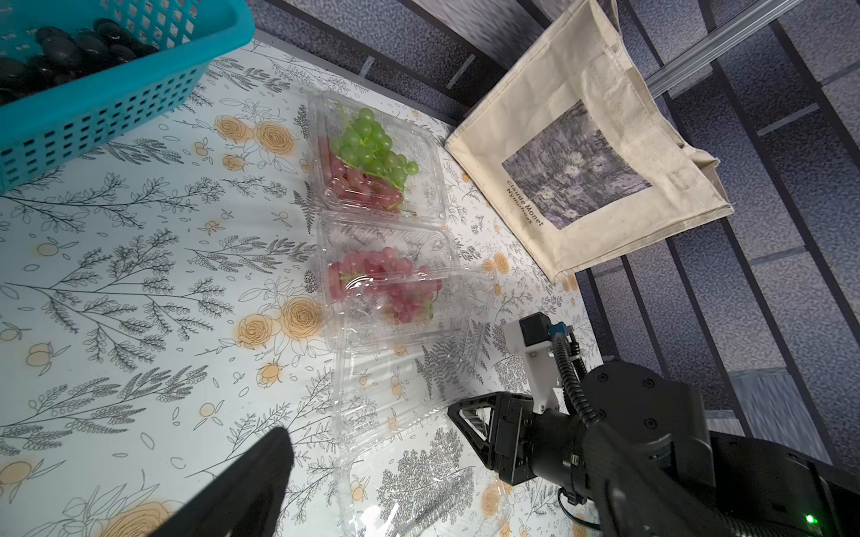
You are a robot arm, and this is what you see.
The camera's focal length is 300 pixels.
To point directly at the lid @ [416, 485], which way does the arm need to shift in the wrist camera view, upward or downward?
Answer:
Down.
Could you work out the full three-part move from my fingertips to the container @ [356, 185]?
Answer:
Left 8.6 cm, then up 1.2 cm, then forward 27.6 cm.
Relative to the gripper, is the lid @ [416, 485] on the left? True or false?
Answer:
True.
